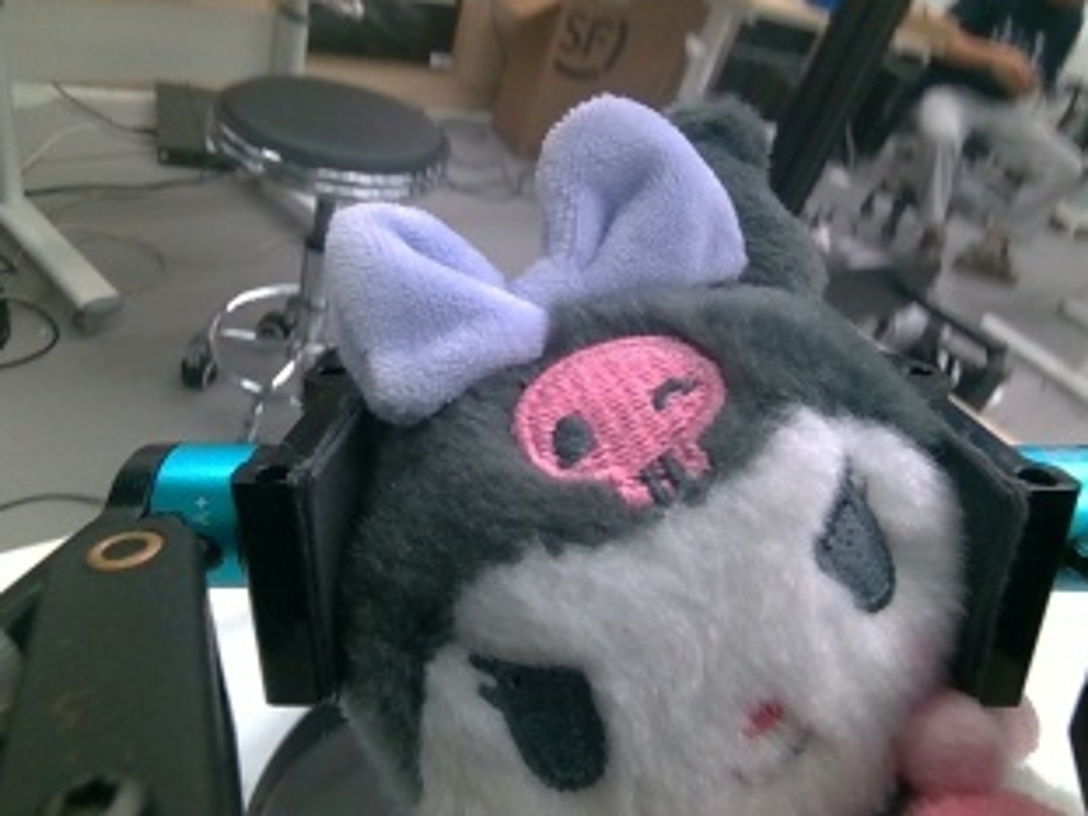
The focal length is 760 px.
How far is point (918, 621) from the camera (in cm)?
7.5
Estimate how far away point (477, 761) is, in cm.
7.3
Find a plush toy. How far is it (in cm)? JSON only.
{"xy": [680, 548], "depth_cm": 7.3}
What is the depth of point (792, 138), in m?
1.336
